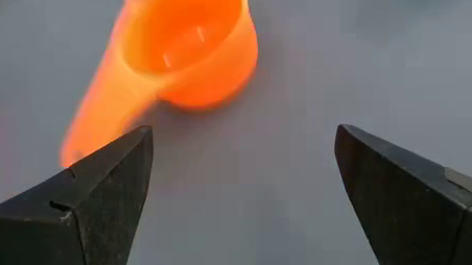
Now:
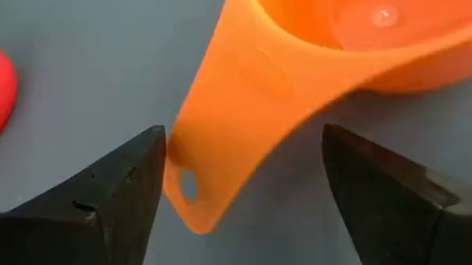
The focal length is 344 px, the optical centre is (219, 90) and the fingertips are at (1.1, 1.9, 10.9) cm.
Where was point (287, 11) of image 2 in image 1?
[144, 65]
